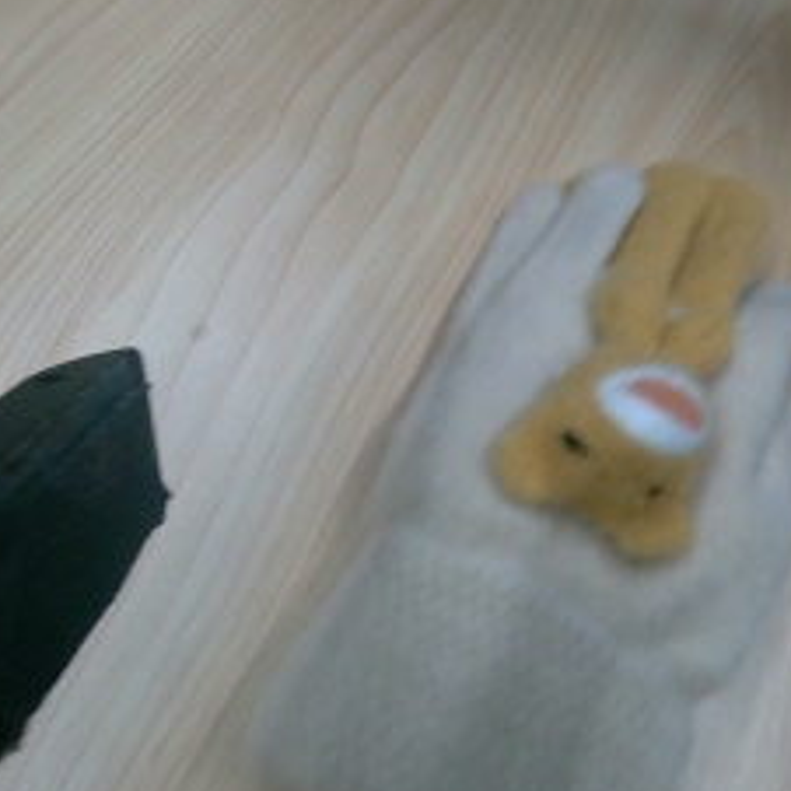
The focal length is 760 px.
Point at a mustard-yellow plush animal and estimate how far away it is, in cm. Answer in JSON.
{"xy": [603, 453], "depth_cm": 14.1}
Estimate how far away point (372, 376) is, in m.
0.20
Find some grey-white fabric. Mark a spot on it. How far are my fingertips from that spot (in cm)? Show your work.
Where the fingertips would meet: pixel (496, 359), depth ≈ 10.8 cm
Grey-white fabric: pixel (505, 663), depth ≈ 14.7 cm
Ahead = object depth − fingertip depth = 14.7 − 10.8 = 3.9 cm
Right of the fingertips ≈ 0.4 cm
Down from the fingertips ≈ 5.7 cm
Total distance = √(ahead² + right² + down²) = √(3.9² + 0.4² + 5.7²) = 6.9 cm
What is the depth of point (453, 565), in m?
0.15
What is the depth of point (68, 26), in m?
0.25
